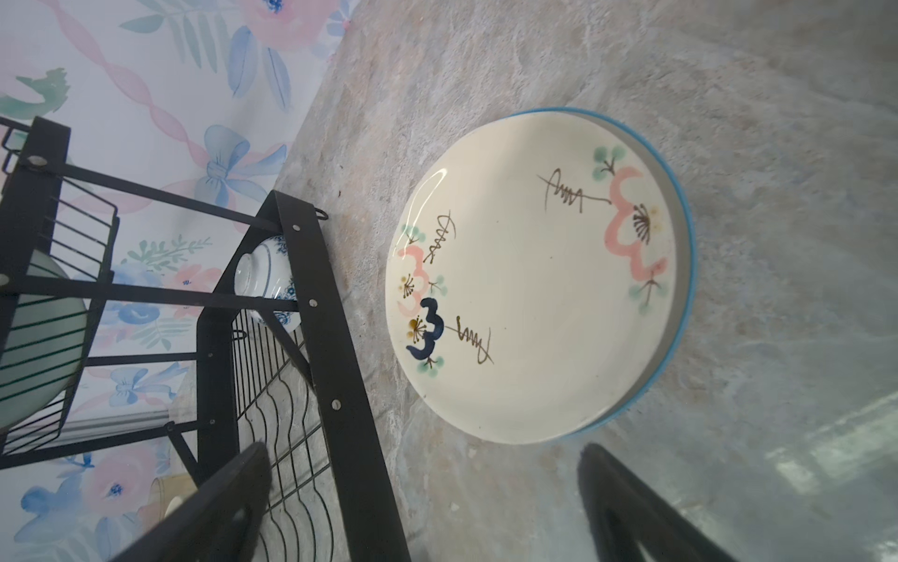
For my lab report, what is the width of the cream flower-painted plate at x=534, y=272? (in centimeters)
About 20.6 centimeters across.

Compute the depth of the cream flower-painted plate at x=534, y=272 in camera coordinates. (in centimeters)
It's 21.0 centimeters away.

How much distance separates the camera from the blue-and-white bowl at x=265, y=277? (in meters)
Somewhere near 0.342 meters.

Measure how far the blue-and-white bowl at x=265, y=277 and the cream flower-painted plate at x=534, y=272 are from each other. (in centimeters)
27.9 centimeters

